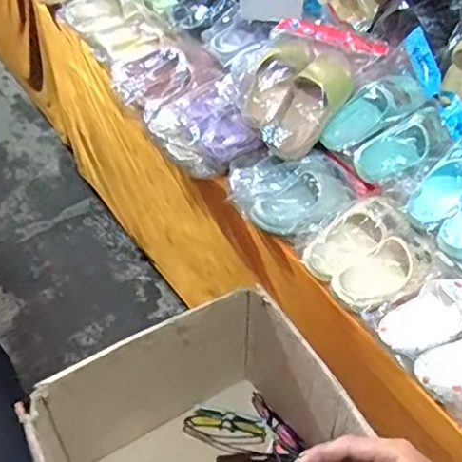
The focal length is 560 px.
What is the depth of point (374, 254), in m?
0.947
